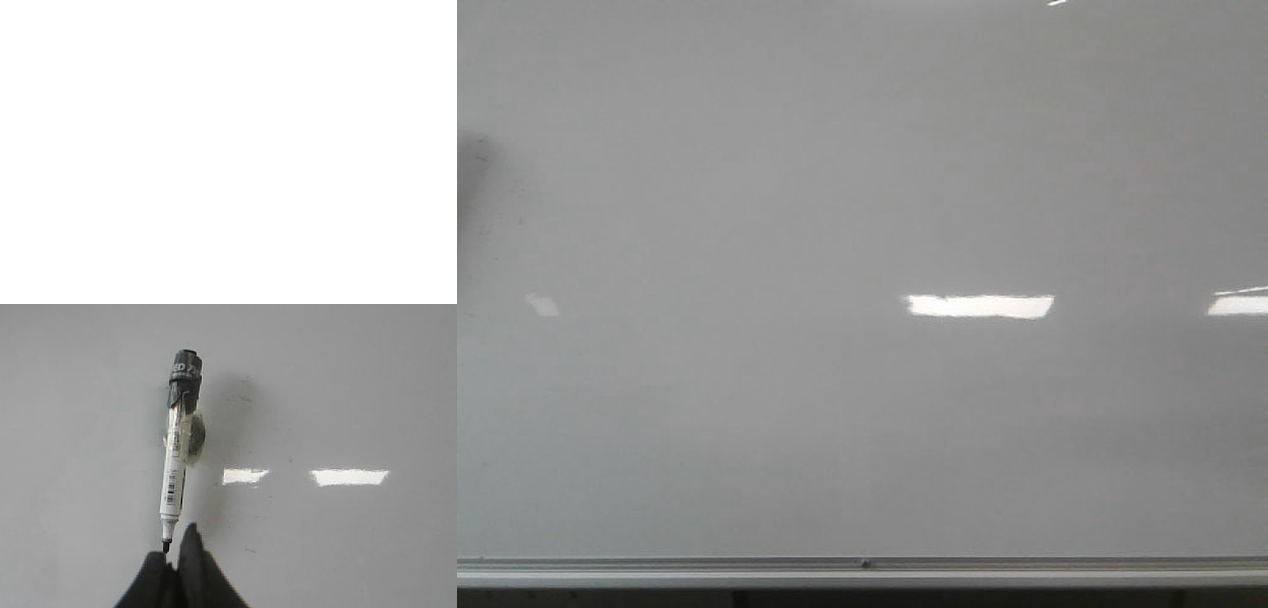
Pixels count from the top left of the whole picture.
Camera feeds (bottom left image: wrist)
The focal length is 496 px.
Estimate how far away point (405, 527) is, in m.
0.343
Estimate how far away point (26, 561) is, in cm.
34.7
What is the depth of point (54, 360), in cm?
36.3
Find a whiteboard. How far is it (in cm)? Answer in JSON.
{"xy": [9, 435], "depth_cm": 35.8}
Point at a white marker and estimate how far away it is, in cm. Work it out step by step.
Position in the image: (178, 469)
Edge pixels: (162, 530), (189, 351)
Apparent size = √((189 - 162)² + (530 - 351)²) = 181 px
Real size ≈ 11.9 cm
Depth = focal length · real size / apparent size = 496 · 11.9 / 181 = 32.6 cm
